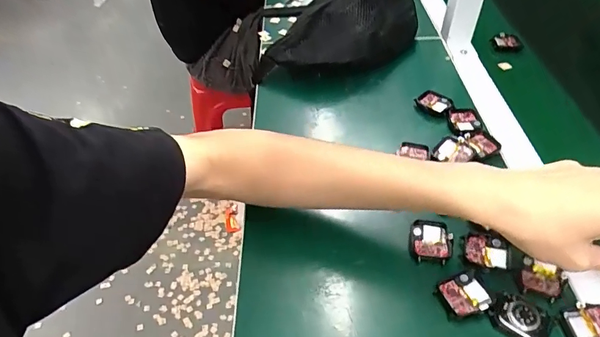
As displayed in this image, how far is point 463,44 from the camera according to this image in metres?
0.632

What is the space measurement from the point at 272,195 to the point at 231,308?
86.1cm

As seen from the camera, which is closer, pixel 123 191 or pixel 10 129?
pixel 10 129

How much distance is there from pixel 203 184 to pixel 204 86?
0.902 m

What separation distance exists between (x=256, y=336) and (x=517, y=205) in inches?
9.37

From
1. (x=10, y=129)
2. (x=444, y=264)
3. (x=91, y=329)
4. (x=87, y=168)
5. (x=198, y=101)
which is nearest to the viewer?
(x=10, y=129)

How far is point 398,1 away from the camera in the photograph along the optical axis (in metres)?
0.639

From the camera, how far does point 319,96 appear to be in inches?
23.07

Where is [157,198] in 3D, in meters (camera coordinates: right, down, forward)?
(-0.109, 0.023, 0.315)

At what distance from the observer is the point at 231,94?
3.883 ft

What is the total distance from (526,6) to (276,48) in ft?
3.143

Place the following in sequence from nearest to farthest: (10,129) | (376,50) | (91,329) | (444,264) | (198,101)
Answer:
(10,129) < (444,264) < (376,50) < (91,329) < (198,101)

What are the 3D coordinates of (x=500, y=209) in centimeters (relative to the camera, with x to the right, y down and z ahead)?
(15.9, 3.3, 32.7)

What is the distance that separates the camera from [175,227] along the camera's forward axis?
1363mm

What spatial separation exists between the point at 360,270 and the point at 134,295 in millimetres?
993

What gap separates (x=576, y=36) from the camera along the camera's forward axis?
117.4 cm

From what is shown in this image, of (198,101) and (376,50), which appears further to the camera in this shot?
(198,101)

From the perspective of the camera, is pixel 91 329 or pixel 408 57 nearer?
pixel 408 57

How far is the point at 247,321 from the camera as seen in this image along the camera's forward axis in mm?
351

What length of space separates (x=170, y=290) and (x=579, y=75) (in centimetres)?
137.9

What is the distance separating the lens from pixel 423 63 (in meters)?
0.607

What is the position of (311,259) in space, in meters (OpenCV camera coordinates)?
(0.011, 0.087, 0.396)

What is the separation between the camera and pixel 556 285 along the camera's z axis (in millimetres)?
361
